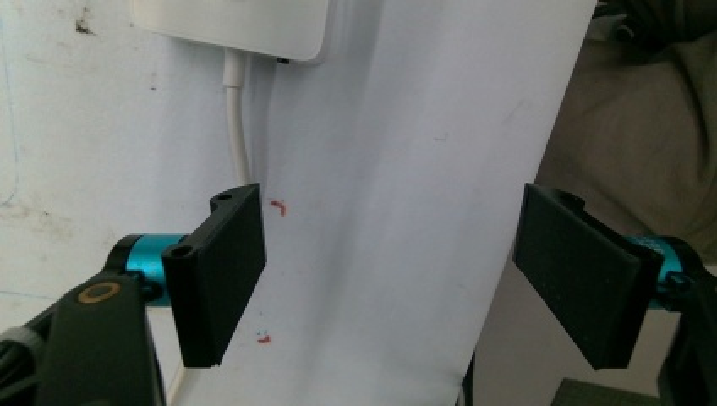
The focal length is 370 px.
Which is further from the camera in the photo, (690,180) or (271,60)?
(690,180)

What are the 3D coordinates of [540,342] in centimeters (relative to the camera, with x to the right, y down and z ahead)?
(53.3, 40.8, 105.6)

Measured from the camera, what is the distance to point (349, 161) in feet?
0.689

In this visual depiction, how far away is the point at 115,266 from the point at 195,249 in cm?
2.1

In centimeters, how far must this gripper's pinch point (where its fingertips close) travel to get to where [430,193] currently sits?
11.0

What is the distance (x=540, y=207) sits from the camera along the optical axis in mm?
105

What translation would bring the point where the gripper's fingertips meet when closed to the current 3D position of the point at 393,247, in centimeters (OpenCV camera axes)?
(1.2, 2.2, 11.4)

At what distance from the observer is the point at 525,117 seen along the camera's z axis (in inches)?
8.03

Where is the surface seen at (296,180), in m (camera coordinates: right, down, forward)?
(-0.035, -0.013, 0.213)

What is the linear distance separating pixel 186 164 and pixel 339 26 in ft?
0.376

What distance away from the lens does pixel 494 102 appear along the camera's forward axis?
0.661ft

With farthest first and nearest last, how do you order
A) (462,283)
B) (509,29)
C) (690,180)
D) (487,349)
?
(487,349), (690,180), (462,283), (509,29)

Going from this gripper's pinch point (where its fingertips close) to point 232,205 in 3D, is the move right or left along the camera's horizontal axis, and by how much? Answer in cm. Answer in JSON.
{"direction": "left", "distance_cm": 4.3}

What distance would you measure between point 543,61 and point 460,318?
16.3 cm

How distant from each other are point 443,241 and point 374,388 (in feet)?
0.395

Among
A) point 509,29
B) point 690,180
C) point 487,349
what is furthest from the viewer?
point 487,349

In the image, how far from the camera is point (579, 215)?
87 millimetres

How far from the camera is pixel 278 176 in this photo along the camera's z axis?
21.2 centimetres

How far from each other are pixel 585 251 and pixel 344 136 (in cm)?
14.5

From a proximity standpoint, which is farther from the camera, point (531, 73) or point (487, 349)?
point (487, 349)

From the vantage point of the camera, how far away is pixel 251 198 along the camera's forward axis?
10.6 centimetres

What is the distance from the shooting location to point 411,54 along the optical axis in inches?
7.62

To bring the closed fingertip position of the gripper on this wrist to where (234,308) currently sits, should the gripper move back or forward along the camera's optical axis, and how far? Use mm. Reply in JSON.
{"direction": "back", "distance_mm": 25}

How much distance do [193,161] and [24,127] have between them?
0.094 metres

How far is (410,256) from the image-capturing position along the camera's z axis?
0.228 meters

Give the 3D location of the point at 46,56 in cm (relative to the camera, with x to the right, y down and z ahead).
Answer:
(-16.3, -7.7, 19.1)

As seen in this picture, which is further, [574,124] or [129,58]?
[574,124]
